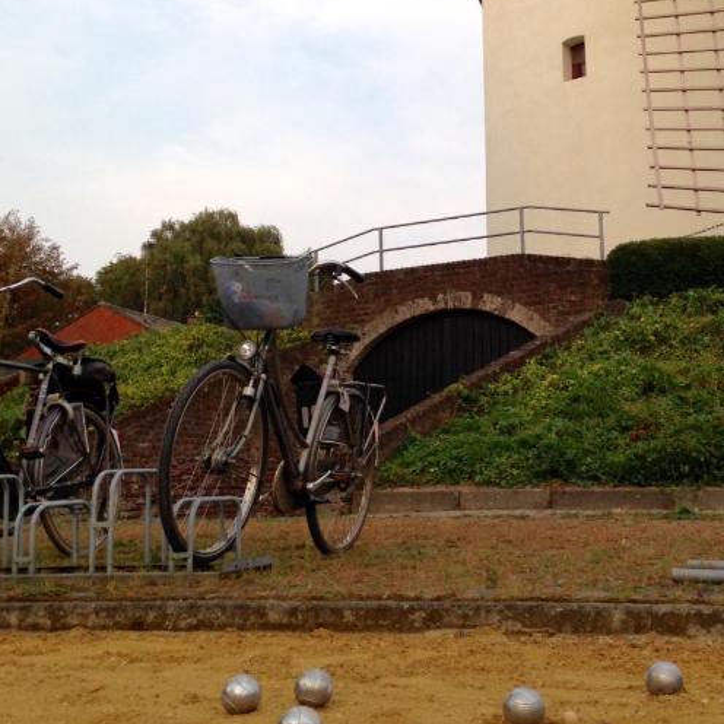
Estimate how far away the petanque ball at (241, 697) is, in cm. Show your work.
Edge pixels: (241, 674), (241, 715)
Real size: about 12.4 cm
Size in pixels = 715 - 674 = 41 px
Focal length: about 1270 px
Distance = focal length * real size / size in pixels = 1270 * 12.4 / 41 = 384.1 cm
